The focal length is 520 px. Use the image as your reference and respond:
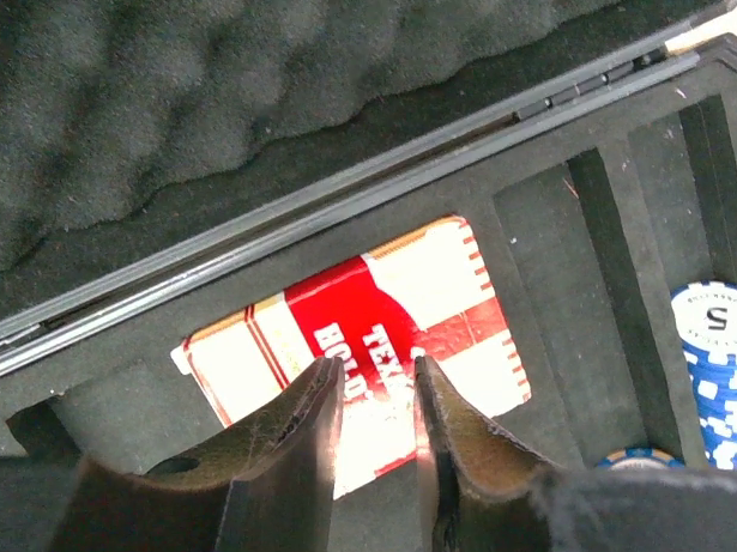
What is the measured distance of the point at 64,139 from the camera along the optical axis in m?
0.128

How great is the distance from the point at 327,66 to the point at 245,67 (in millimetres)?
22

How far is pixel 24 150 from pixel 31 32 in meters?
0.028

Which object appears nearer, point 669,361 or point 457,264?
point 457,264

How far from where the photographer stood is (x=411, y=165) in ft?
0.506

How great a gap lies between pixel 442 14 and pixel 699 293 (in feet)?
0.494

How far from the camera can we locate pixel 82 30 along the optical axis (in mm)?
114

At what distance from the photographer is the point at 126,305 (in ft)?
0.481

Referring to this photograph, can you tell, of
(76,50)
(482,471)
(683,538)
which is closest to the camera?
(683,538)

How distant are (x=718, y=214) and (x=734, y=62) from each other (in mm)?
57

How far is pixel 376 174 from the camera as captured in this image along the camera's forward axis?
0.490 ft

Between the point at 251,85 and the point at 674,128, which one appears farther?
the point at 674,128

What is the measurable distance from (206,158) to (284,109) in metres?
0.025

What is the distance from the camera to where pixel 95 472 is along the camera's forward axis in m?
0.036

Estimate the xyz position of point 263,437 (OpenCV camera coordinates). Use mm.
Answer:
(-17, 27, 86)

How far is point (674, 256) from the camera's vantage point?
20.1 centimetres

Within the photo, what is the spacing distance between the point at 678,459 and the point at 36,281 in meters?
0.235

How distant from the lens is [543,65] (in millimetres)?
152

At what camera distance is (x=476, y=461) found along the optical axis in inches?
2.86

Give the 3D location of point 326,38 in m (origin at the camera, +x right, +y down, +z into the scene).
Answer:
(-0.011, -0.062, 0.136)

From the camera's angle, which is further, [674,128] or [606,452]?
[606,452]

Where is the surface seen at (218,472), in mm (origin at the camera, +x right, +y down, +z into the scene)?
(-20, 26, 69)

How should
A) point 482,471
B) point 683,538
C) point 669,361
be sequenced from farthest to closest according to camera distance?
point 669,361
point 482,471
point 683,538
